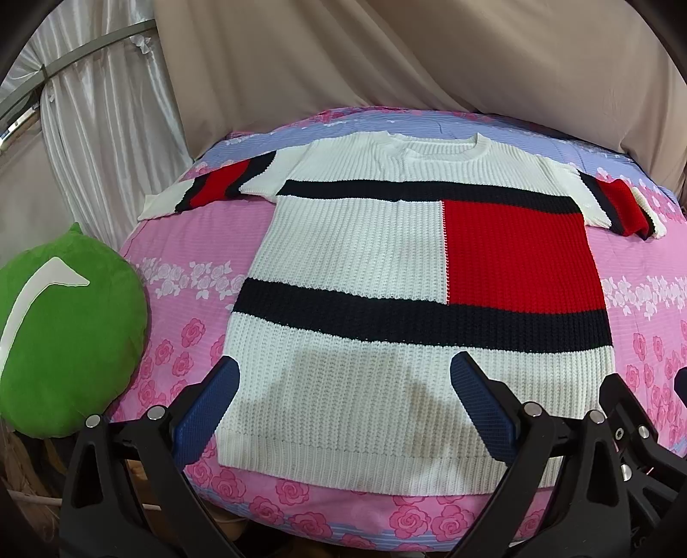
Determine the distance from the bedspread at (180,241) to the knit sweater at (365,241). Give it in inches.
12.1 inches
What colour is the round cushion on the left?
Green
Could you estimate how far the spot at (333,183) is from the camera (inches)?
14.8 inches
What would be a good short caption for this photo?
Knit sweater laid flat before robot grippers
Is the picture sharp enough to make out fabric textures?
Yes, the image is clear enough to show the ribbed texture of the knitting.
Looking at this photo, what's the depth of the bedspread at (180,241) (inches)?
15.0 inches
